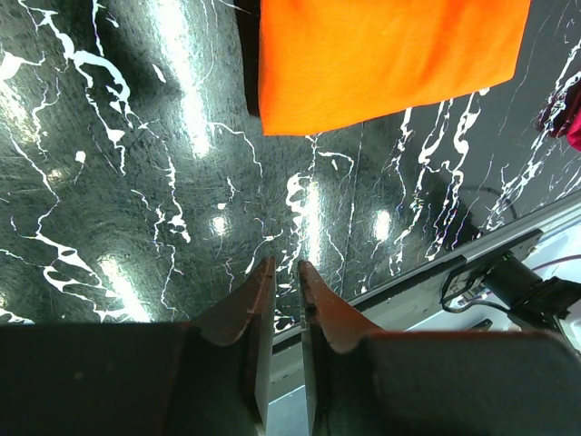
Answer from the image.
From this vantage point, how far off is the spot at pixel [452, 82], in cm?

I'd estimate 23.2 cm.

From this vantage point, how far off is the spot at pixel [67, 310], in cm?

I'd estimate 23.8 cm.

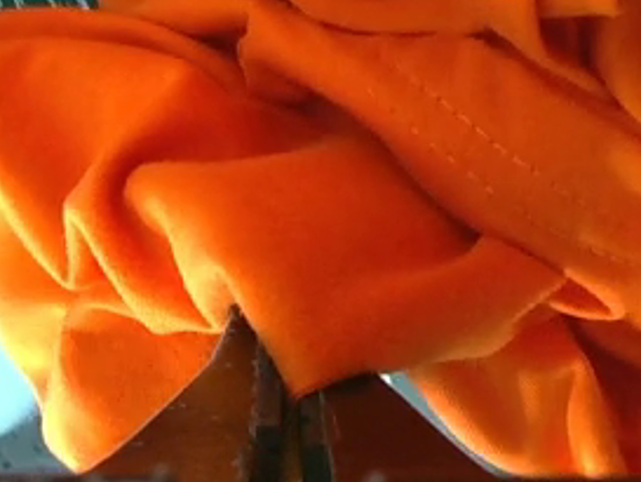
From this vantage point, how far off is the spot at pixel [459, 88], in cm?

I'd estimate 13.8 cm.

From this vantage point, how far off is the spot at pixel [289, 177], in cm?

I'd estimate 13.3 cm.

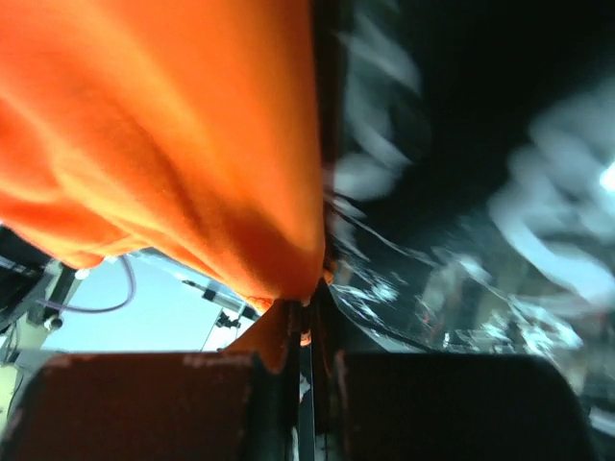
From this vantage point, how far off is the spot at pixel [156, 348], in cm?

I'd estimate 225.4 cm.

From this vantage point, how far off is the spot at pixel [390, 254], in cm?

I'd estimate 9.8 cm.

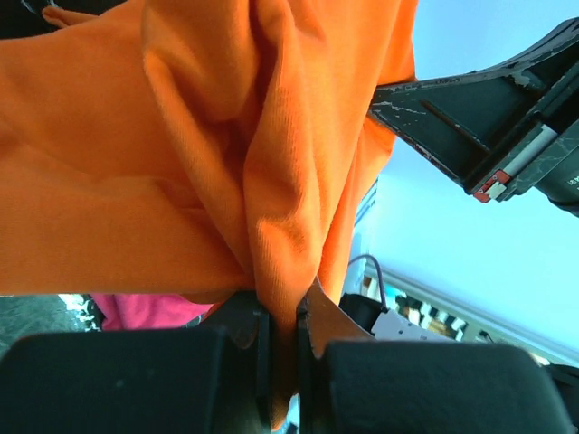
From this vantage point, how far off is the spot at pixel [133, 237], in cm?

I'd estimate 12.4 cm.

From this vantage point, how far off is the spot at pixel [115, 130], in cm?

I'd estimate 14.7 cm.

